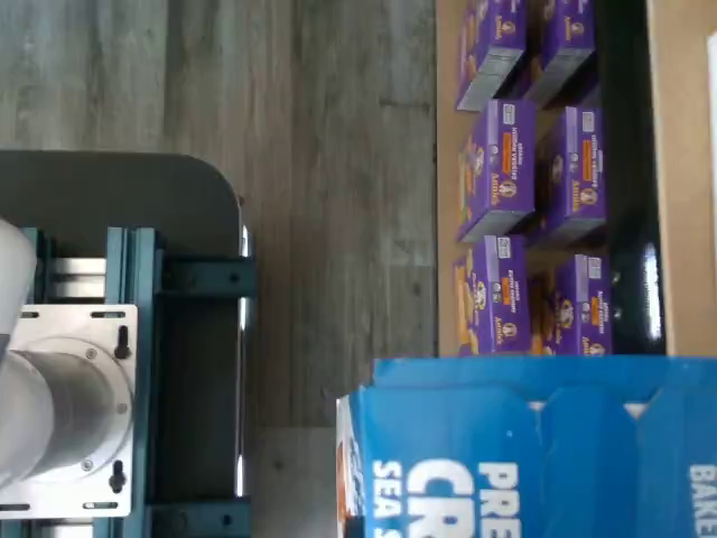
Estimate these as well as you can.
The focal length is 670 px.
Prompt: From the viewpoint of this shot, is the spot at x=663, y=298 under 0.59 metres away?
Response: yes

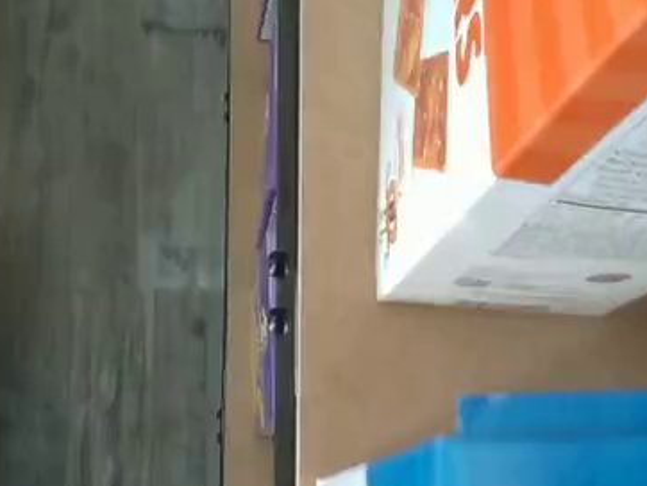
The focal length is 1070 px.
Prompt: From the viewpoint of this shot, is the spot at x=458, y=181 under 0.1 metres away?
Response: no

